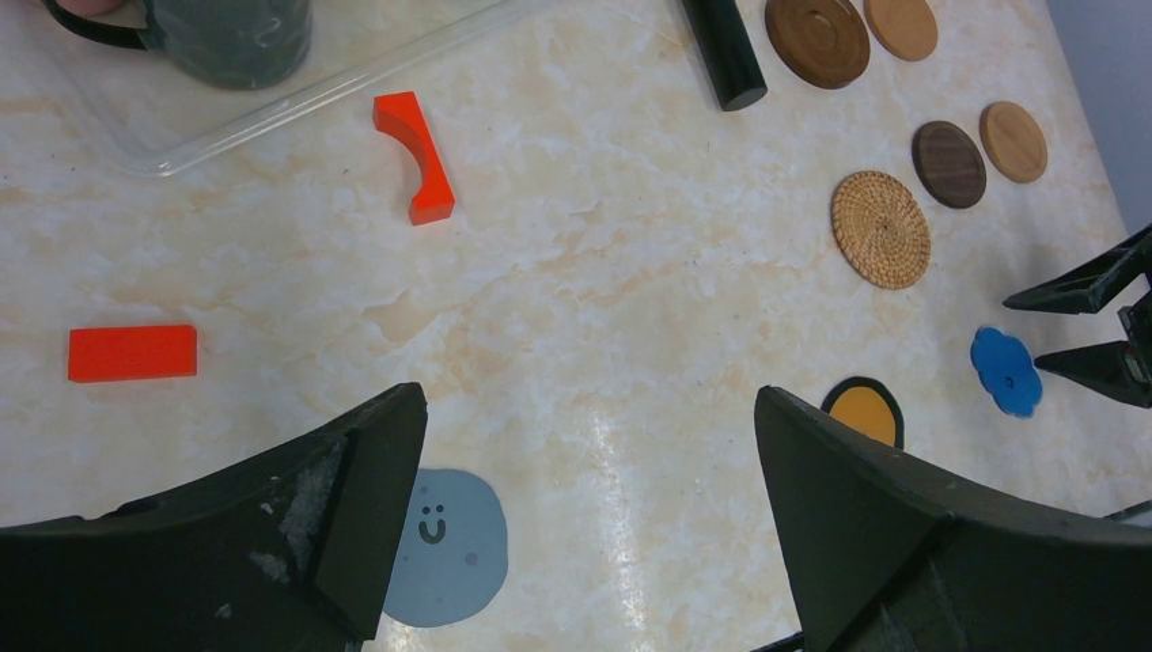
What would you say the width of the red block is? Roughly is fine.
roughly 1 inch
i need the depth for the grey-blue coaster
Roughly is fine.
roughly 13 inches
